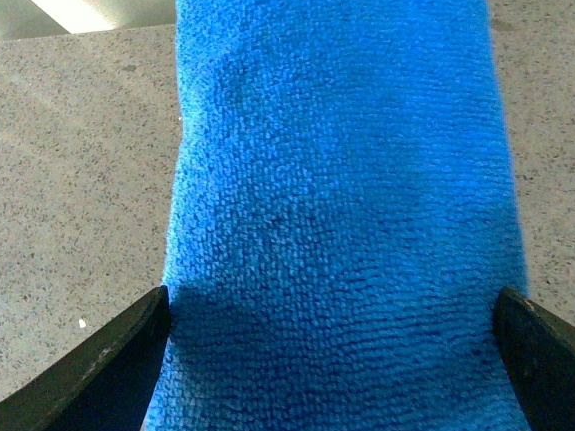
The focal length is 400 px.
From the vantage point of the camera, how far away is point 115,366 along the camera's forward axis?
0.074 meters

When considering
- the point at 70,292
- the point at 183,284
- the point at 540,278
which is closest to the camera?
the point at 183,284

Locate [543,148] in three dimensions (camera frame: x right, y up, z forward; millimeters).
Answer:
(162, 42, 250)

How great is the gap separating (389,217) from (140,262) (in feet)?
0.770

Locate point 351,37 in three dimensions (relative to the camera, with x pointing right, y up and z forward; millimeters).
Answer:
(18, 51, 114)

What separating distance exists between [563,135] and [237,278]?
25.2cm

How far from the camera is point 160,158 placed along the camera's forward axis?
1.027ft

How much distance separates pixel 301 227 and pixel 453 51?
0.077 meters

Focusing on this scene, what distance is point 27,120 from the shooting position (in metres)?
0.362

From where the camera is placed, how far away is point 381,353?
86 millimetres

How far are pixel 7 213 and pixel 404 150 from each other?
1.150 feet

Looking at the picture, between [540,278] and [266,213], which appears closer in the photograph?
[266,213]

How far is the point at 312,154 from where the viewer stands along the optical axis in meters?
0.099

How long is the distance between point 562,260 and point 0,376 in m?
0.382

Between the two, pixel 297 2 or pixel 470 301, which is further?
pixel 297 2

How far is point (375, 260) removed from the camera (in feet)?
0.303

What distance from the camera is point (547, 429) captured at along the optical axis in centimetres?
7.9

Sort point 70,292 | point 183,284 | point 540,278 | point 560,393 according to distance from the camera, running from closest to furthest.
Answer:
1. point 560,393
2. point 183,284
3. point 540,278
4. point 70,292

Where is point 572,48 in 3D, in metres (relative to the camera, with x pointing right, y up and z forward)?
(0.192, 0.113, 0.267)

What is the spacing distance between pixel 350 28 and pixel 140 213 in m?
0.233

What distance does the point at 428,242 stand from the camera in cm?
9.7

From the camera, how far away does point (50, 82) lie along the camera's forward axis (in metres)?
0.371
